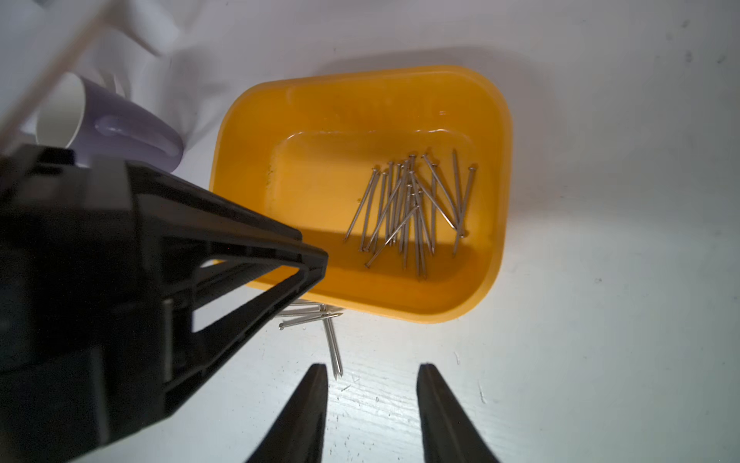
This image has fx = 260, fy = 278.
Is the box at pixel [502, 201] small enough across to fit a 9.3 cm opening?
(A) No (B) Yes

A

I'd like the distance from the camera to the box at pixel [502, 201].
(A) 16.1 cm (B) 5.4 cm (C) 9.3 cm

A

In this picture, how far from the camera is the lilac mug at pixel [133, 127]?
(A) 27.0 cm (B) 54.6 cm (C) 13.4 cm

A

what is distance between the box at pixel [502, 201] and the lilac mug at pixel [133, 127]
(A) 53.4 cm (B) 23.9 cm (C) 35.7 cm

C

